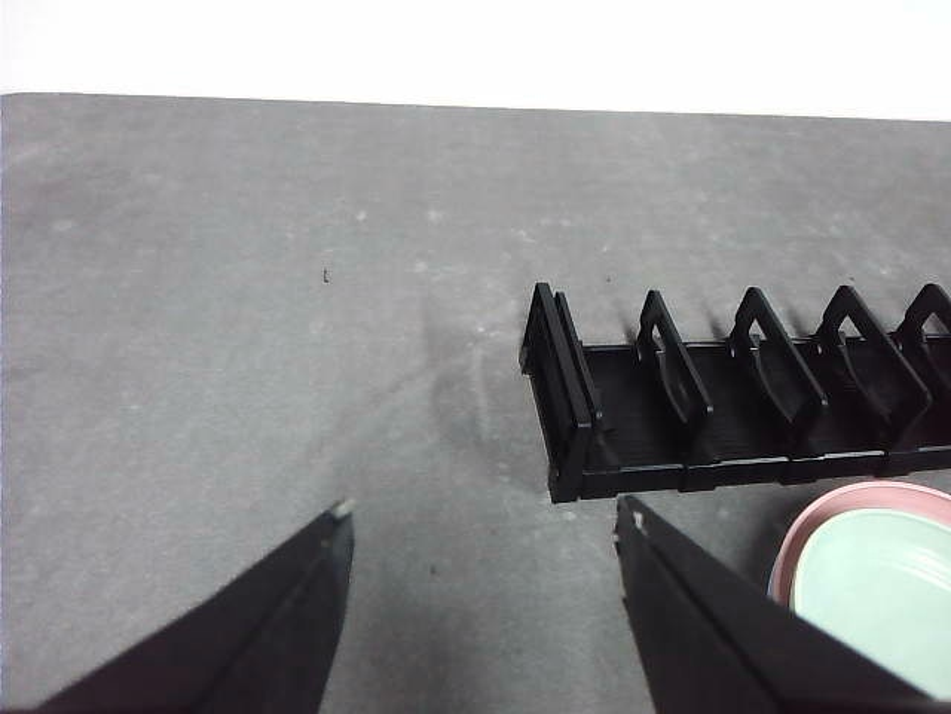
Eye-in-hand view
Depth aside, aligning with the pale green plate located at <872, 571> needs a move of 23.0 centimetres right and 19.1 centimetres down.
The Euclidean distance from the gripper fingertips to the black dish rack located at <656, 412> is 36.4 centimetres.
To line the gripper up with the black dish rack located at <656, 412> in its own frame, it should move 11.6 centimetres right and 12.8 centimetres down.
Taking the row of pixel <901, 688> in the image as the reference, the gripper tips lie above it.
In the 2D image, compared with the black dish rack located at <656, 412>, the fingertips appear lower.
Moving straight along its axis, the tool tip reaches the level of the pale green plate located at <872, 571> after 23.0 centimetres.
